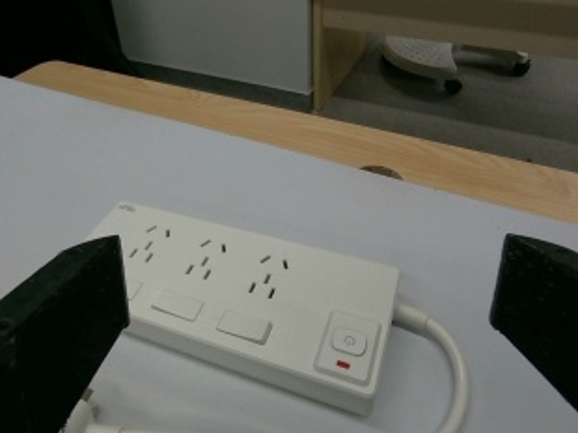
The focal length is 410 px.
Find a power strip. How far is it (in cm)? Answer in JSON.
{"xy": [267, 305], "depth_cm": 23.9}
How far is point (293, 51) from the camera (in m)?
1.45
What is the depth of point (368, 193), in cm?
33.9
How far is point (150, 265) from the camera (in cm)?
26.5
